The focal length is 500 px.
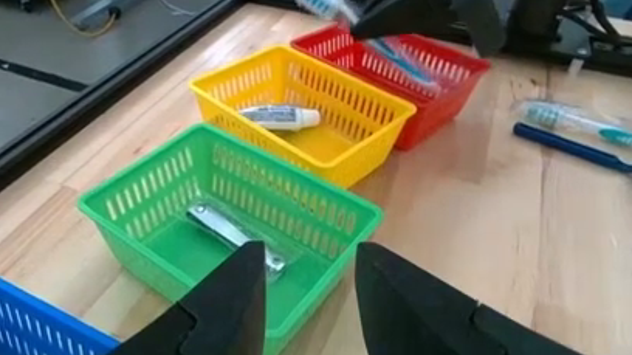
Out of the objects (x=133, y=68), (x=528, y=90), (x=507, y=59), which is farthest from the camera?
(x=507, y=59)

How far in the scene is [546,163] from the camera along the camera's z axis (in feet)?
1.483

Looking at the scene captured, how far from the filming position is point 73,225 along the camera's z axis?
1.139 ft

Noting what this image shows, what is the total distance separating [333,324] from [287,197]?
8.8 cm

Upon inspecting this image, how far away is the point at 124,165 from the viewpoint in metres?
0.405

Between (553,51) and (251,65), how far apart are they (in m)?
0.357

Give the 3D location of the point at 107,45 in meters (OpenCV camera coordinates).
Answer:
(-1.027, -0.648, 2.380)

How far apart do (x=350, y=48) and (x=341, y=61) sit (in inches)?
0.67

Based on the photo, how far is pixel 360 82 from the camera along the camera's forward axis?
1.390ft

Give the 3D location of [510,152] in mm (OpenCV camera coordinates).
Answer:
(170, -22, 460)

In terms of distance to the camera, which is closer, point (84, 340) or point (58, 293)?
point (84, 340)

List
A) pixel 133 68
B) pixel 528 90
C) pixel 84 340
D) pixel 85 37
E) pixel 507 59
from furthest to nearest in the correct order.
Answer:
pixel 85 37 → pixel 507 59 → pixel 528 90 → pixel 133 68 → pixel 84 340

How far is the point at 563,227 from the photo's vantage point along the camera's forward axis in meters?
0.392

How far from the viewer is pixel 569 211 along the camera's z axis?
407 mm

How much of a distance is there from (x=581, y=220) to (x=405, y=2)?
0.704 ft

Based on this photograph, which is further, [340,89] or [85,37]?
[85,37]

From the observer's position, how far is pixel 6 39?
7.711 feet

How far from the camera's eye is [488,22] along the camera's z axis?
341 mm

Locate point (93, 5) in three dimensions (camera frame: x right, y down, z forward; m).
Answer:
(-1.254, -0.969, 2.714)

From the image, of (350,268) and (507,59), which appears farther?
(507,59)

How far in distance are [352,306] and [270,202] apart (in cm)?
8.9

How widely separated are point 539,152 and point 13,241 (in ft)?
1.426

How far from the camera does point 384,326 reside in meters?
0.088
